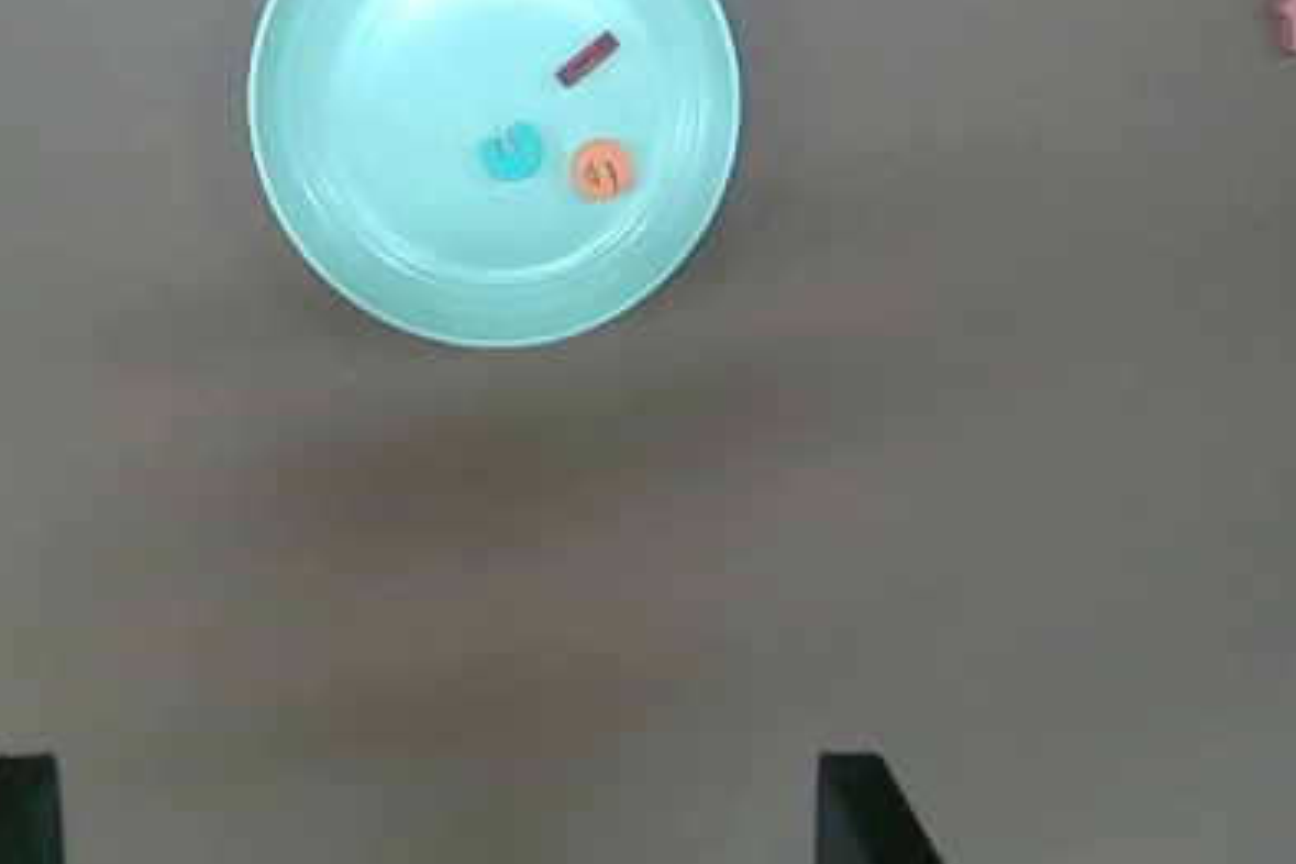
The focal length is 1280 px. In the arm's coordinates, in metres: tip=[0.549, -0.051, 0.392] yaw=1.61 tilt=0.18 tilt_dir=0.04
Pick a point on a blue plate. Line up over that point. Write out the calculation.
Blue plate: at (483, 199)
Going straight down, the gripper lands at: (498, 202)
Error right in the picture ≈ -0.006 m
Error up in the picture ≈ 0.001 m
Picture right, in the arm's axes = (cos(yaw), sin(yaw)) = (cos(1.61), sin(1.61)) = (-0.039, 0.999)
Picture up, in the arm's axes = (-sin(yaw), cos(yaw)) = (-0.999, -0.039)
Move = error right × picture right + error up × picture up = -0.006 × (-0.039, 0.999) + 0.001 × (-0.999, -0.039) = (-0.001, -0.006) m
New position = tip + move = (0.549, -0.051) + (-0.001, -0.006) = (0.548, -0.057) m
Distance to move = √((-0.001)² + (-0.006)²) = 0.006 m
Lined up before moving (within 0.02 m)? 0.006 < 0.02, so yes
